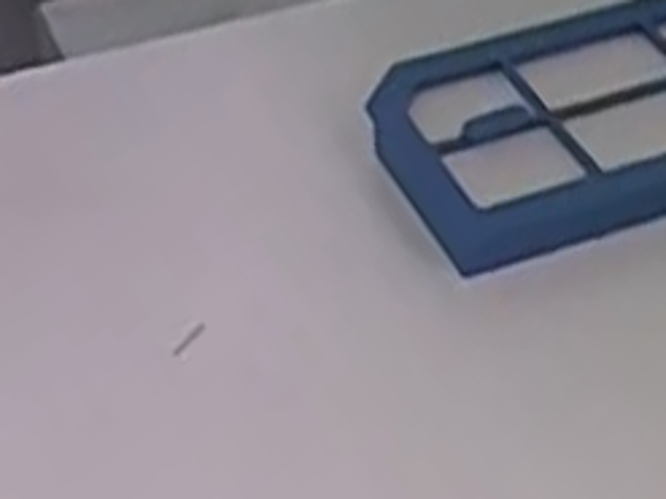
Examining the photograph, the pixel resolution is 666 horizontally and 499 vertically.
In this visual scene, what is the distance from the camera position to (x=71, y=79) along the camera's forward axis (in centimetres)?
58.9

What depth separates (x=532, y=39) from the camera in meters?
0.552

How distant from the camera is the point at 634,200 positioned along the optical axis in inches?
19.63

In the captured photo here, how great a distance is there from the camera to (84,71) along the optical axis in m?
0.589

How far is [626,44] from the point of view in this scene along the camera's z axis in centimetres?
55.4

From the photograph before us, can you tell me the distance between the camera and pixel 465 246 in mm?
482

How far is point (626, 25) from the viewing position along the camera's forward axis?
555 millimetres

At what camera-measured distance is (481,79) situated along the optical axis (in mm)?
543
